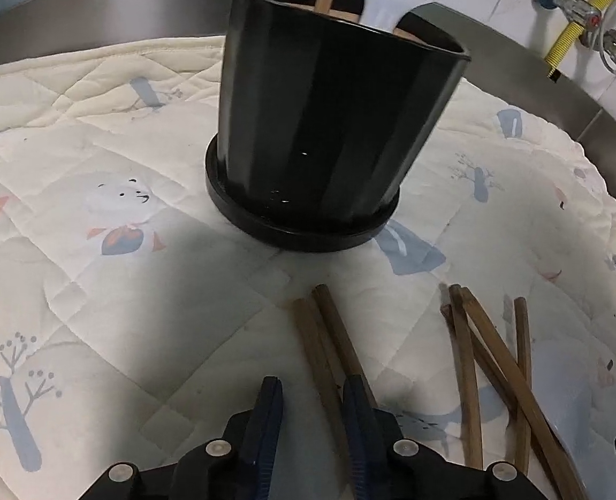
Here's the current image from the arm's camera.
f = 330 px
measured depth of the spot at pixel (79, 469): 8.2 cm
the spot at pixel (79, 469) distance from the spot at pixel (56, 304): 7.5 cm
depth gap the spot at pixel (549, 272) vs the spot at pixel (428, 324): 5.0 cm
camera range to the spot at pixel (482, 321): 15.2 cm
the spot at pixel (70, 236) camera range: 14.0 cm
